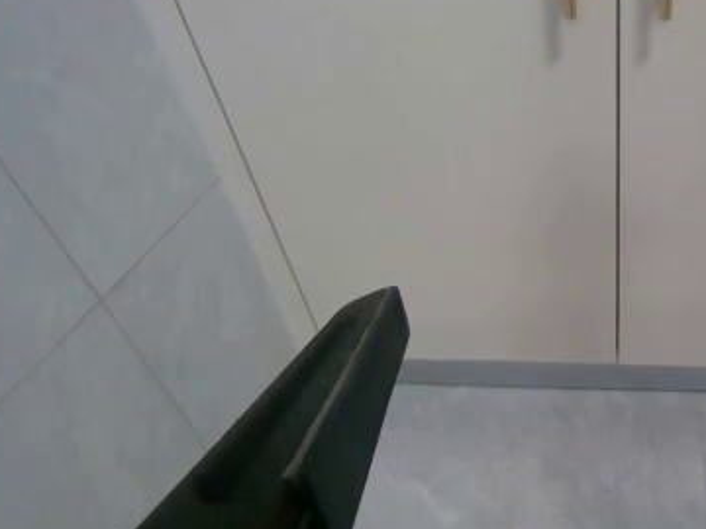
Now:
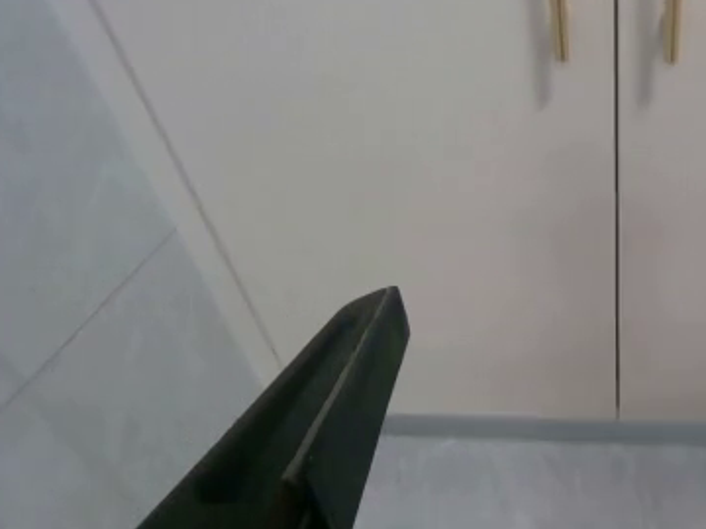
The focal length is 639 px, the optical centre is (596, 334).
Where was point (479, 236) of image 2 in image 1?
[495, 181]
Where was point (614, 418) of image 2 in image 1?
[614, 360]
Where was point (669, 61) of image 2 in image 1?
[665, 18]
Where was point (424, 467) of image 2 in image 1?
[438, 411]
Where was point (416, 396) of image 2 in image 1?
[432, 344]
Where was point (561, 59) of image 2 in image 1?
[571, 16]
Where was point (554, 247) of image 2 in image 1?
[561, 193]
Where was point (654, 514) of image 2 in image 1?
[650, 453]
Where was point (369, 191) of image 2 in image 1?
[398, 138]
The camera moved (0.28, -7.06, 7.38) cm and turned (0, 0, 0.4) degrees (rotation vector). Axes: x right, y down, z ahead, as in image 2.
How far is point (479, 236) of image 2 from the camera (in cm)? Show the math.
In image 1: (495, 181)
Lens distortion: small
Without the rotation = (495, 181) rotated by (0, 0, -0.4) degrees = (494, 182)
Disparity in y = 182 - 236 = -54 px
Pixels from centre = 182 - 334 = -152 px
Depth = (focal length · move down - pixels from centre · move ahead) / disparity = (639 · (-7.06) - (-152) · 7.38) / (-54) = (-4511.34 - (-1121.76)) / (-54) = -3389.58 / (-54) = 62.8 cm
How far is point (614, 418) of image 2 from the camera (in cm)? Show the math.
In image 1: (614, 360)
Lens distortion: small
Without the rotation = (614, 360) rotated by (0, 0, -0.4) degrees = (614, 360)
Disparity in y = 360 - 418 = -58 px
Pixels from centre = 360 - 334 = 26 px
Depth = (focal length · move down - pixels from centre · move ahead) / disparity = (639 · (-7.06) - 26 · 7.38) / (-58) = (-4511.34 - 191.88) / (-58) = -4703.22 / (-58) = 81.1 cm
